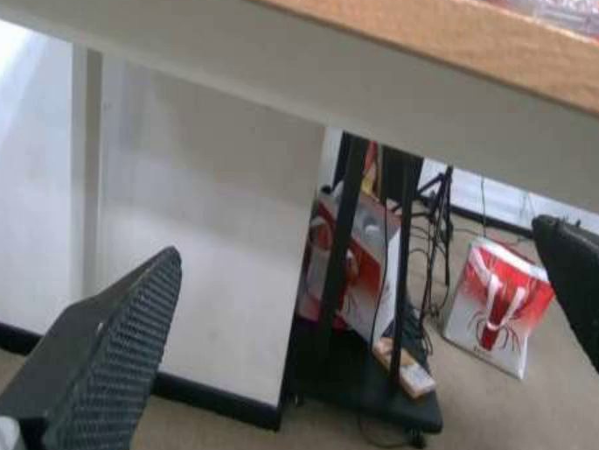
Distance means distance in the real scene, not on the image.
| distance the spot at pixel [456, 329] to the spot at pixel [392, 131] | 140 centimeters |
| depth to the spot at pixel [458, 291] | 150 centimeters |
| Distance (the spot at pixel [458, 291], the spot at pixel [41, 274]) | 126 centimeters |
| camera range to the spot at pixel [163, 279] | 10 centimeters |
